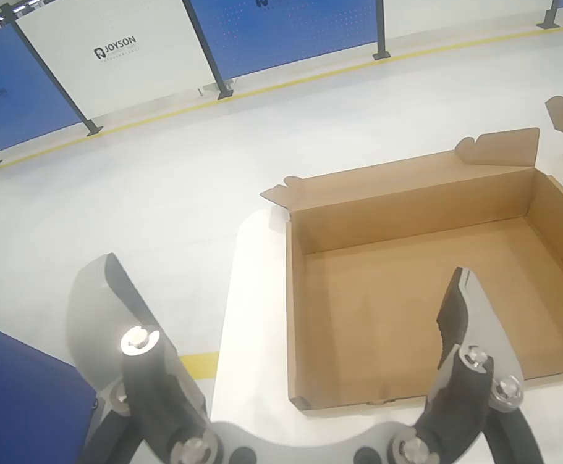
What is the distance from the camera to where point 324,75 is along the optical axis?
2917 mm

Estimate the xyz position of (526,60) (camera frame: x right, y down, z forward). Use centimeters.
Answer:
(190.6, -135.8, 215.2)

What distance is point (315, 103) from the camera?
8.382 feet

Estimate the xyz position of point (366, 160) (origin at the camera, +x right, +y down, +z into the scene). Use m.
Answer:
(0.524, -0.438, 1.820)

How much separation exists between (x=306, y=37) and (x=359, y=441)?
3.33 metres

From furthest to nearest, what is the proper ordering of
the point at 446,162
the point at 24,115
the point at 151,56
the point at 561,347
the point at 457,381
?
the point at 24,115, the point at 151,56, the point at 446,162, the point at 561,347, the point at 457,381

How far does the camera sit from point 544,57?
2119 mm

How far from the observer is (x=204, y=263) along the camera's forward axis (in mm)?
1625

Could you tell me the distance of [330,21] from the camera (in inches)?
106.65

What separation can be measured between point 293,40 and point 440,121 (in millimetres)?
1692

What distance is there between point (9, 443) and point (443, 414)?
1.32m

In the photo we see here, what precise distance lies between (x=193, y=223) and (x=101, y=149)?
1.93 m

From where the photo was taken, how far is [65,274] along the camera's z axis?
74.55 inches

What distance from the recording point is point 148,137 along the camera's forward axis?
3.01m

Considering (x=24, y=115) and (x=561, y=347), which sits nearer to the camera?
(x=561, y=347)

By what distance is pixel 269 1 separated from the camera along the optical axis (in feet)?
8.60

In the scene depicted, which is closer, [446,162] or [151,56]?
[446,162]

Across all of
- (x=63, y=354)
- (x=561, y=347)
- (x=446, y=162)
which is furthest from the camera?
(x=63, y=354)

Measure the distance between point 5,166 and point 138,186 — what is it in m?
2.55

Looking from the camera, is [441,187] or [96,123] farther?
[96,123]

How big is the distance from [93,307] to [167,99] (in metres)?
3.79

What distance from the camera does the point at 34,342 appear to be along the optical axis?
155.8 cm

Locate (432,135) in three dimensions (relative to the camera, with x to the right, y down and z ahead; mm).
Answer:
(948, -610, 1817)
